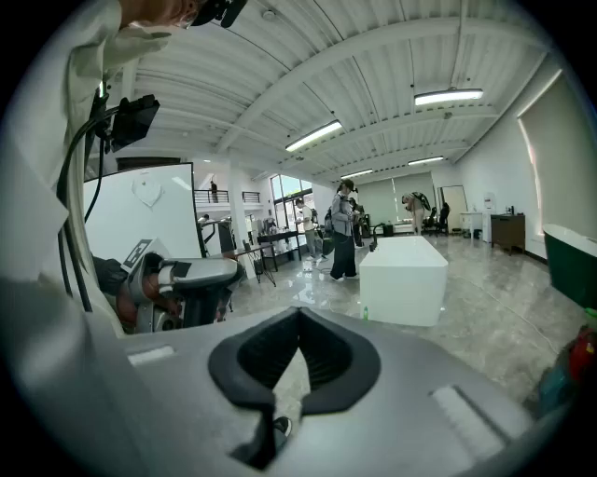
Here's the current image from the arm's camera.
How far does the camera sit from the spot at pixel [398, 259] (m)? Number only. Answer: 1.056
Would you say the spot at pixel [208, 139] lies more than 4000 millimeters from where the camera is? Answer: Nope.
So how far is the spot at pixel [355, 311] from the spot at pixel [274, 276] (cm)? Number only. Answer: 186.6
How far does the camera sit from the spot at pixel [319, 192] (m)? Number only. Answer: 4.379
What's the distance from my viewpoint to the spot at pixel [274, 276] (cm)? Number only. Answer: 281.1
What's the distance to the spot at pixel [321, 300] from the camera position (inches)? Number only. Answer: 64.9
